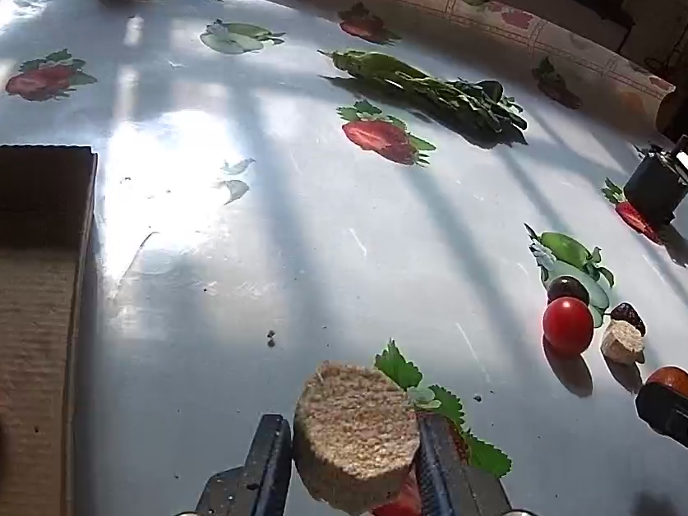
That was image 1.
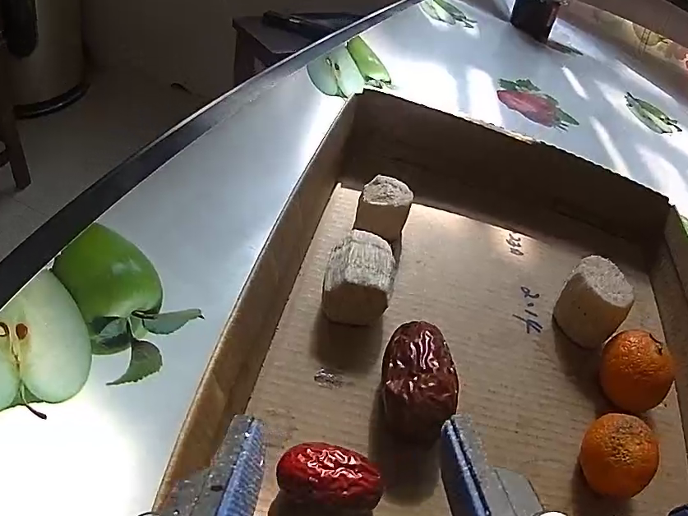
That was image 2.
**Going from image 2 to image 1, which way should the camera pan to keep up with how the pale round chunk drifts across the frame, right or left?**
left

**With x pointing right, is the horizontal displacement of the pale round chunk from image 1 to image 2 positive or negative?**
positive

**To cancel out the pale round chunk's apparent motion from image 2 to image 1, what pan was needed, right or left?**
left

